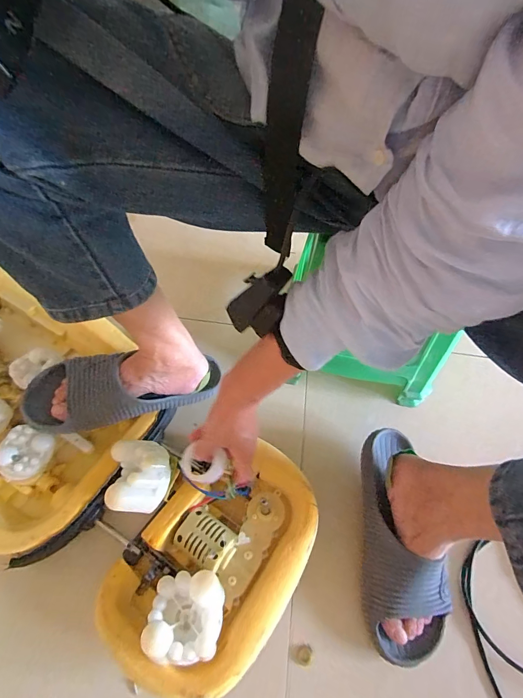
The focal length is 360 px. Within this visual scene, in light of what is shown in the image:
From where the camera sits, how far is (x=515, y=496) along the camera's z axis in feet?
0.952

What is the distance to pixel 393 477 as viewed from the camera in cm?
47.6

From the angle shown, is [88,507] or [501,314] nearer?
[501,314]

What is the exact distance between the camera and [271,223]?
13.90 inches

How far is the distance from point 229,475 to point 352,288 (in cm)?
28.8

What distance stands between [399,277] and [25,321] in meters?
0.713

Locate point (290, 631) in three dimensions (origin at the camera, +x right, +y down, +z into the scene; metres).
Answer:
(0.038, 0.373, 0.476)

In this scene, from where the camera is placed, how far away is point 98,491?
497mm

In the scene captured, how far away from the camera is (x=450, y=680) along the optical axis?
0.447 m

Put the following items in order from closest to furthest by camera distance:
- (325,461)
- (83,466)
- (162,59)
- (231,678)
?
(162,59) → (231,678) → (83,466) → (325,461)

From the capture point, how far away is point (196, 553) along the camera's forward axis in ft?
1.471

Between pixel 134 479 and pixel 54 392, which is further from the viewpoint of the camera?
pixel 54 392

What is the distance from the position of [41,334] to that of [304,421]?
1.740 feet

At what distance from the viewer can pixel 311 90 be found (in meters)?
0.251

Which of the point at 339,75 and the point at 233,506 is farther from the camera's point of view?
the point at 233,506

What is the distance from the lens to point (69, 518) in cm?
47.5

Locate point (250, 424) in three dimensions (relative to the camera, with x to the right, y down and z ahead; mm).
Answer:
(-12, 82, 391)

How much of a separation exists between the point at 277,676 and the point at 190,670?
0.475ft

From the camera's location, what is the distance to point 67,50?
22.7 cm

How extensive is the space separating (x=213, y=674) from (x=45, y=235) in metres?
0.463

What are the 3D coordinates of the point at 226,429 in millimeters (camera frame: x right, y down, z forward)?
(-36, 84, 375)

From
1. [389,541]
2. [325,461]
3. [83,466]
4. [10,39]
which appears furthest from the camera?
[325,461]

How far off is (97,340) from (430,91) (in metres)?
0.602
